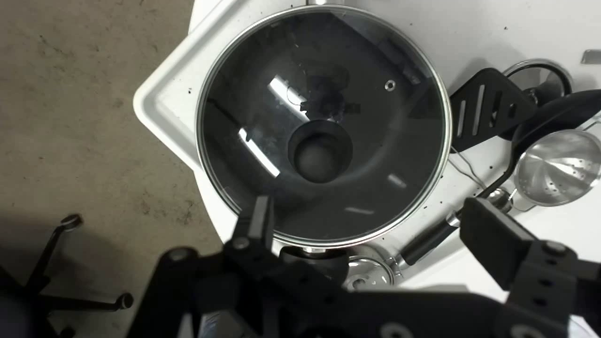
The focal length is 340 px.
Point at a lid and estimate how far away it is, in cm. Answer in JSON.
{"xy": [324, 133], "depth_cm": 29.3}
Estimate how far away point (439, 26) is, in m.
0.378
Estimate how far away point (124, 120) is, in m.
1.235
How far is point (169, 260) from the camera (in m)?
0.105
